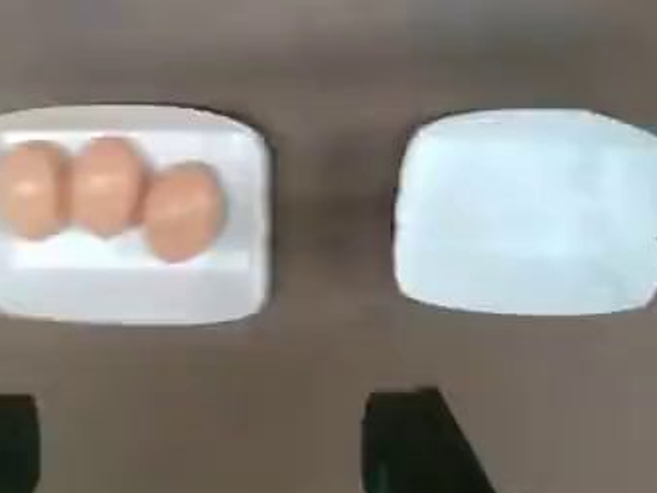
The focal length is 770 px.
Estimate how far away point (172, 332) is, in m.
0.477
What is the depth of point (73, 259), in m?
0.451
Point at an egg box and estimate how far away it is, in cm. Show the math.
Location: (75, 275)
Edge pixels: (110, 105), (110, 322)
Size in the image = 322 - 105 = 217 px
Physical size ~ 13.1 cm
Distance from the camera = focal length * physical size / size in the image = 770 * 13.1 / 217 = 46.5 cm
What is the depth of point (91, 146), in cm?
42.6
